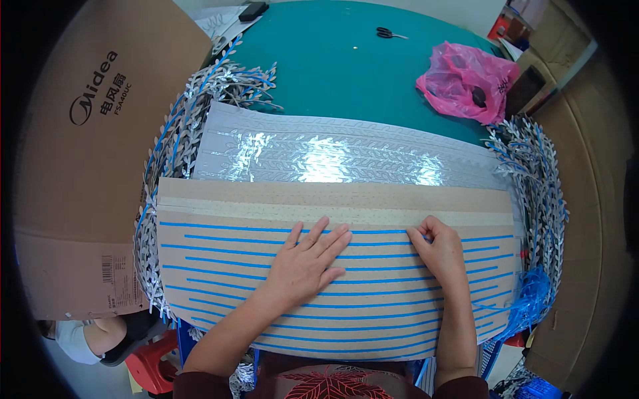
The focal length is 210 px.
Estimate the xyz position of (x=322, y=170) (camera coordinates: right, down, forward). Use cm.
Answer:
(-0.5, -6.4, 39.3)

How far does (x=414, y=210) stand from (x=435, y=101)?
0.279 m

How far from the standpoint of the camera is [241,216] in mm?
380

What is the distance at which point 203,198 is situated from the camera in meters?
0.367

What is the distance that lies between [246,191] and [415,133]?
0.381 meters

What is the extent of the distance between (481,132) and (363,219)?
0.419 meters

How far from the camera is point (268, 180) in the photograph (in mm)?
396

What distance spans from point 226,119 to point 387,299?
1.611 feet

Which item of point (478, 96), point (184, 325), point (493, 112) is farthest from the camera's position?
point (184, 325)

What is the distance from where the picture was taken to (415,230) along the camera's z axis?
1.140 ft

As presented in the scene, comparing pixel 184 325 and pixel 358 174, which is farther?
pixel 184 325

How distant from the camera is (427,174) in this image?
383 mm

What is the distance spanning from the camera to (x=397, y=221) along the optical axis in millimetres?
368

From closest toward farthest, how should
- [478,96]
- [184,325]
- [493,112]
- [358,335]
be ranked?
[358,335], [493,112], [478,96], [184,325]

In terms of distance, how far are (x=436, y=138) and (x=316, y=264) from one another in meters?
0.377

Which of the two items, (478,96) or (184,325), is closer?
(478,96)

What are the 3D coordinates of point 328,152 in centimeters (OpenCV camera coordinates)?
(0.9, -10.2, 40.3)

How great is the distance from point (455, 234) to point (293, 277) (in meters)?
0.283

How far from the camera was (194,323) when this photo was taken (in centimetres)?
32.7

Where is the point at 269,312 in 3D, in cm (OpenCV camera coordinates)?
(-8.5, 16.9, 27.8)

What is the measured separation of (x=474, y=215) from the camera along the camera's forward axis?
14.04 inches

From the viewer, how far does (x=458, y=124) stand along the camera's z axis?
0.409 m

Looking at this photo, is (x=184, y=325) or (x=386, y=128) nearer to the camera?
(x=386, y=128)
